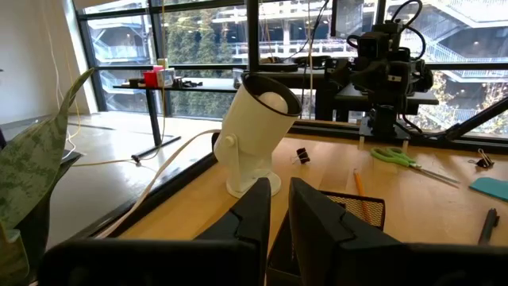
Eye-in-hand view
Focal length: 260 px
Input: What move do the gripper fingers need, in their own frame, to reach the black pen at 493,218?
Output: right 32.7 cm, down 16.6 cm and forward 21.1 cm
